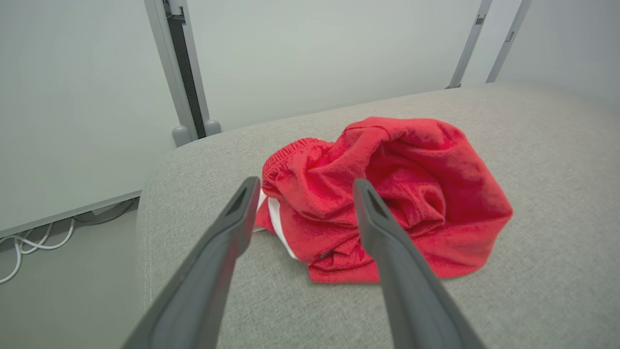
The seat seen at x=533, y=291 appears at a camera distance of 173 mm.
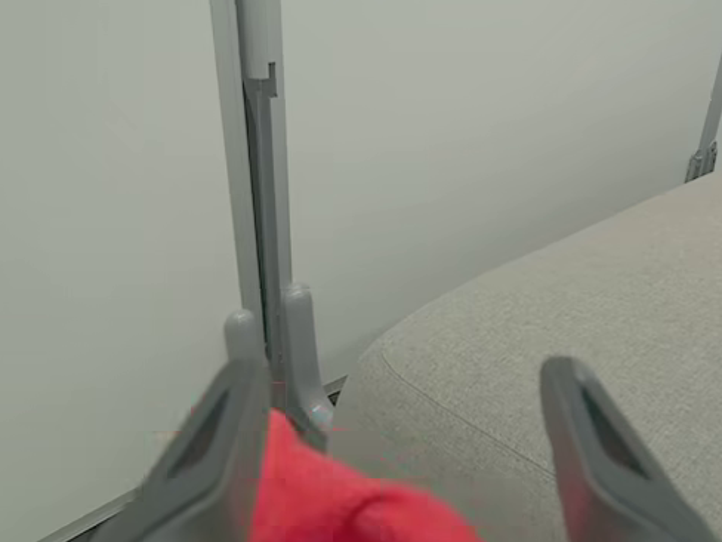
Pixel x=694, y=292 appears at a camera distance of 584 mm.
